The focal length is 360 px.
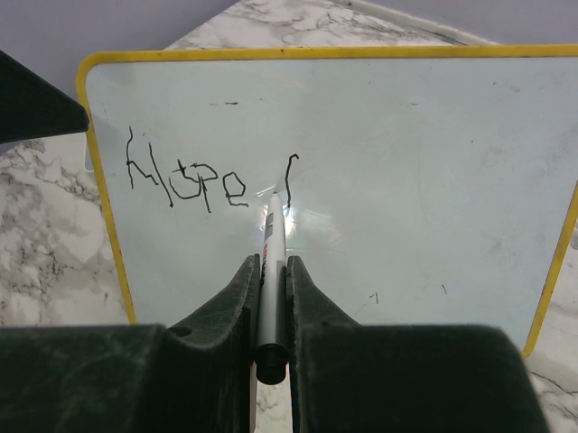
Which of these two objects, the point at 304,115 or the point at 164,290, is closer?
the point at 304,115

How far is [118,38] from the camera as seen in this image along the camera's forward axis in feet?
1.668

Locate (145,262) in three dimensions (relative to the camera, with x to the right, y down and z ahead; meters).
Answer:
(-0.105, 0.031, 0.253)

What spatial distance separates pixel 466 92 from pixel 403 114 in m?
0.034

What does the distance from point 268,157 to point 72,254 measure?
0.840 feet

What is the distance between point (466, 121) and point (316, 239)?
0.112m

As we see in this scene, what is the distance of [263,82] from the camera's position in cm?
20.0

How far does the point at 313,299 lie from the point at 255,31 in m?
0.543

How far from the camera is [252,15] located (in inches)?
22.09

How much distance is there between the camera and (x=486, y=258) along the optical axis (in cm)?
22.3

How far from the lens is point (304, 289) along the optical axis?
105mm

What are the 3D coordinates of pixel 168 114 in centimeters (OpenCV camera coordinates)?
(-7.4, -6.3, 21.2)

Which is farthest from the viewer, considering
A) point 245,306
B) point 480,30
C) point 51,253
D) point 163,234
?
point 480,30

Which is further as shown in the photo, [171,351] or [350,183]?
[350,183]

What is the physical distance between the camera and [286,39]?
0.522 m

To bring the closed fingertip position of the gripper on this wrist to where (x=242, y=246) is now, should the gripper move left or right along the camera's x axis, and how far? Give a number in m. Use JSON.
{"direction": "left", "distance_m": 0.028}

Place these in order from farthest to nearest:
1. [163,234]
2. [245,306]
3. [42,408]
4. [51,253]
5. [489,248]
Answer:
1. [51,253]
2. [163,234]
3. [489,248]
4. [245,306]
5. [42,408]

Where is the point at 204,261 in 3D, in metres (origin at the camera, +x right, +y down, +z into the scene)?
(-0.061, 0.029, 0.247)

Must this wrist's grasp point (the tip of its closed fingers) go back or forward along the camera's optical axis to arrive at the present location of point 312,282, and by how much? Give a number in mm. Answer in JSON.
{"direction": "back", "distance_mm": 38}

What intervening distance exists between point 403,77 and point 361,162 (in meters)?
0.051

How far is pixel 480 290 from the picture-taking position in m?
0.232

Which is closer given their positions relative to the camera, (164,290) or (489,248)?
(489,248)

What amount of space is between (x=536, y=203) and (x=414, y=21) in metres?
0.444

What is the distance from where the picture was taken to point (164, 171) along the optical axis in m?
0.226

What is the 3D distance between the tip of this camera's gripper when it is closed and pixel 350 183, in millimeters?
89

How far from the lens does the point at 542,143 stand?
0.638ft

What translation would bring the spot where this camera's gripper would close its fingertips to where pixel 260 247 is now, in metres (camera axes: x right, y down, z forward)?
(-0.015, 0.000, 0.089)
